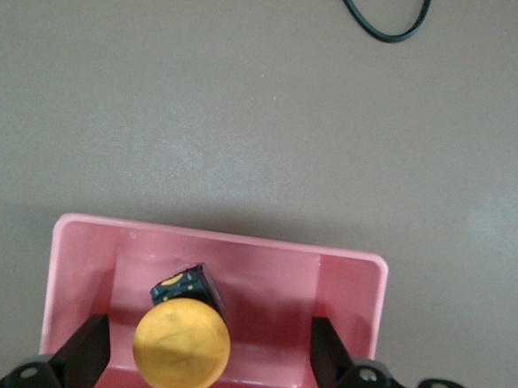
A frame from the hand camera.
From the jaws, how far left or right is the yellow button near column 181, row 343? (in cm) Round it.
1 cm to the left
